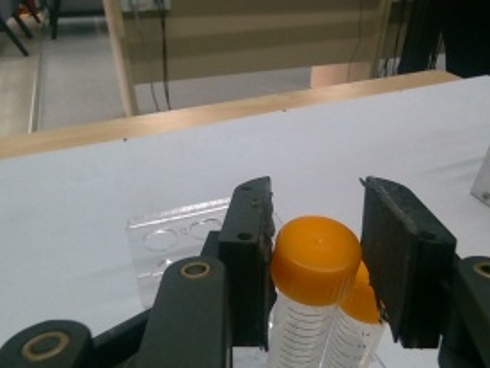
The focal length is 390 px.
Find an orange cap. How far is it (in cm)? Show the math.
Pixel: (318, 253)
Opposite edges: (296, 301), (331, 221)
Span in pixels = √((331 − 296)² + (301 − 221)²) = 87 px
Physical span ≈ 2.3 cm
Depth = focal length × physical span / span in pixels = 390 × 2.3 / 87 = 10.3 cm
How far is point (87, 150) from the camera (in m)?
0.400
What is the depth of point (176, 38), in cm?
146.4
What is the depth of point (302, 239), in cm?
9.7
